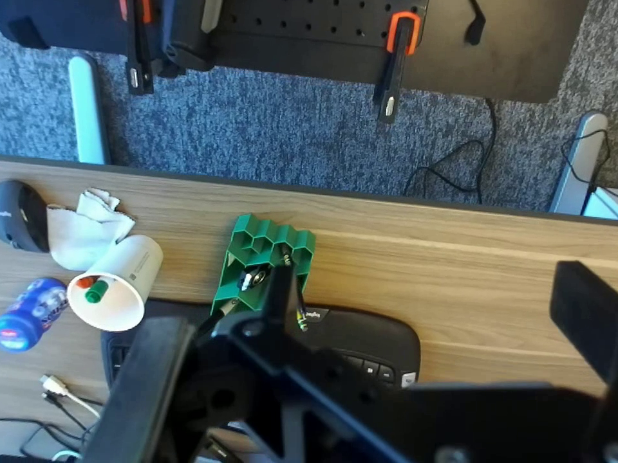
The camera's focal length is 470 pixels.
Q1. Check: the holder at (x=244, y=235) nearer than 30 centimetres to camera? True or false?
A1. False.

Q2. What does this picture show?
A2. A wooden desk seen from above, with a keyboard, a green organizer, a tipped-over white cup, a cloth and some cables on it, and a black table and blue-grey carpet beyond.

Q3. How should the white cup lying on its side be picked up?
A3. Grip its sides gently, keeping the contents in.

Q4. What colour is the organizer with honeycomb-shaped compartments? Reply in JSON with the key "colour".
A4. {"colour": "green"}

